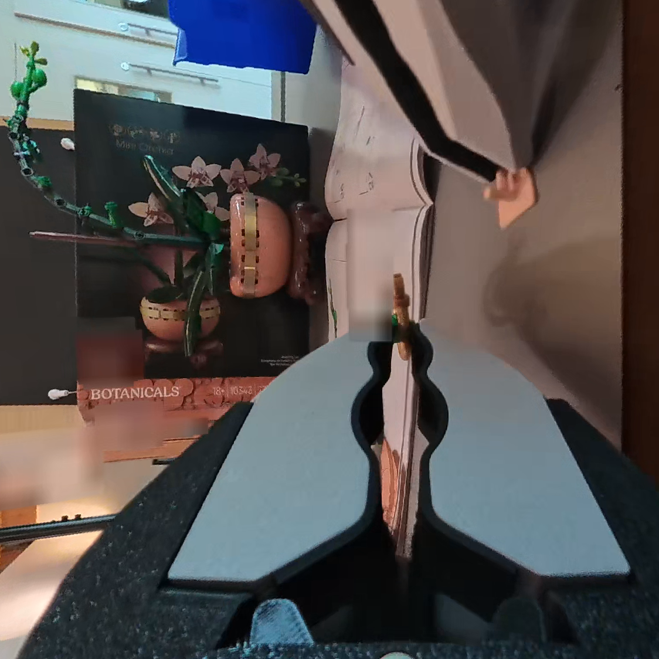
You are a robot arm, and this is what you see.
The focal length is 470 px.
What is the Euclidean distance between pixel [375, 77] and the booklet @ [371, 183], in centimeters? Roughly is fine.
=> 10 centimetres
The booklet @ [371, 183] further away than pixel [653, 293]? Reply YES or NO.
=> YES
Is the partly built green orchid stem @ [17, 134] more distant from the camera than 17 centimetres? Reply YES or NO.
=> YES
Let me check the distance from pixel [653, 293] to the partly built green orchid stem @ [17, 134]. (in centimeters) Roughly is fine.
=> 44 centimetres
